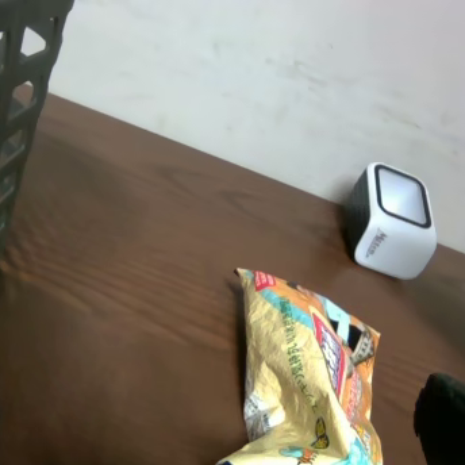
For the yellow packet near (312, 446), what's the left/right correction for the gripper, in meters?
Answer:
Looks like 0.055 m right.
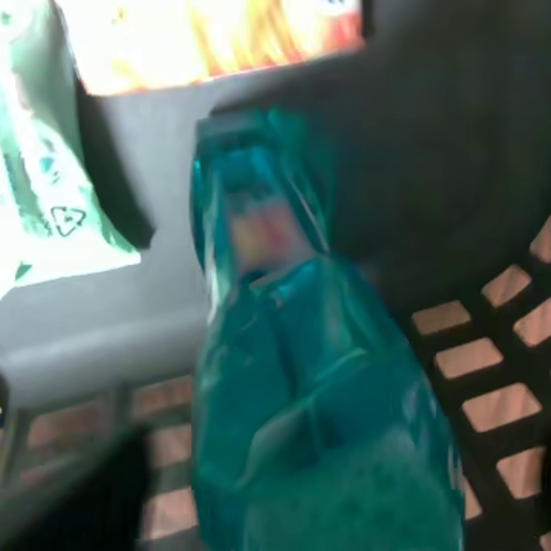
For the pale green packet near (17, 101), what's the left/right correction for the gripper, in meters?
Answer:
Looks like 0.081 m left.
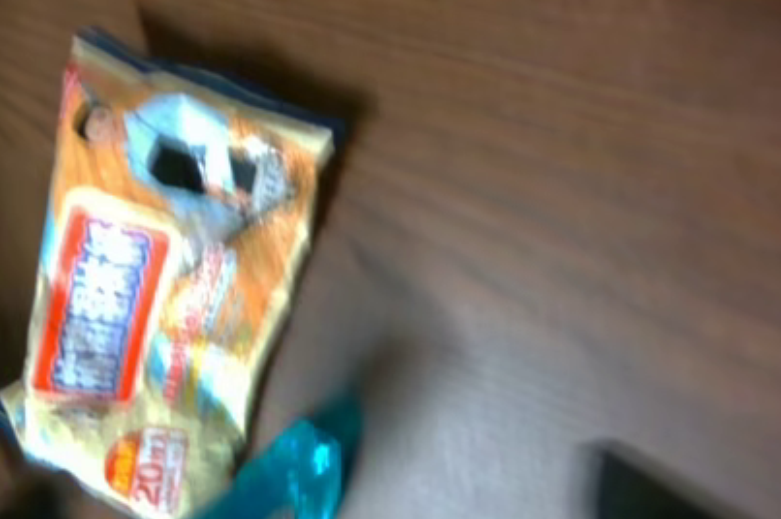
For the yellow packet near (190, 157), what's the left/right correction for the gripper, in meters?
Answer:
Looks like 0.047 m left.
